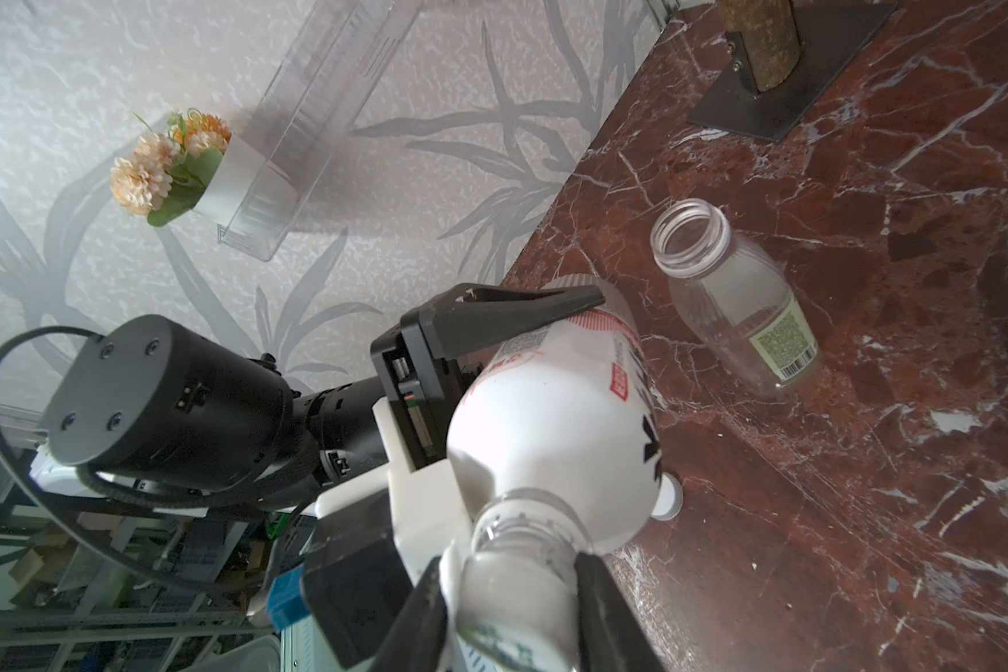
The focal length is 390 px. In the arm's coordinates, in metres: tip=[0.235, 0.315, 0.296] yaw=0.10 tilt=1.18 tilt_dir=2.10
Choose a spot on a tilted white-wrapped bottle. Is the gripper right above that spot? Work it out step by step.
Tilted white-wrapped bottle: at (558, 431)
Where the gripper would land: (514, 570)
Error right in the image ≈ 0.006 m
Error up in the image ≈ 0.035 m
Image right, in the arm's axes = (cos(yaw), sin(yaw)) = (cos(0.10), sin(0.10)) = (0.995, 0.100)
Image up, in the arm's axes = (-sin(yaw), cos(yaw)) = (-0.100, 0.995)
Move = error right × image right + error up × image up = 0.006 × (0.995, 0.100) + 0.035 × (-0.100, 0.995) = (0.002, 0.035) m
Target = tip + move = (0.235, 0.315) + (0.002, 0.035) = (0.237, 0.350) m
Length of the move = √(0.002² + 0.035²) = 0.035 m
Lined up (within 0.02 m)? 0.035 ≥ 0.02, so no
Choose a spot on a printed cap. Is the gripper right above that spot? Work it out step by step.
Printed cap: at (511, 618)
Where the gripper would land: (514, 570)
Error right in the image ≈ 0.013 m
Error up in the image ≈ -0.008 m
Image right, in the arm's axes = (cos(yaw), sin(yaw)) = (cos(0.10), sin(0.10)) = (0.995, 0.100)
Image up, in the arm's axes = (-sin(yaw), cos(yaw)) = (-0.100, 0.995)
Move = error right × image right + error up × image up = 0.013 × (0.995, 0.100) + (-0.008) × (-0.100, 0.995) = (0.014, -0.007) m
Target = tip + move = (0.235, 0.315) + (0.014, -0.007) = (0.249, 0.308) m
Length of the move = √(0.014² + (-0.007)²) = 0.016 m
Lined up (within 0.02 m)? 0.016 < 0.02, so yes
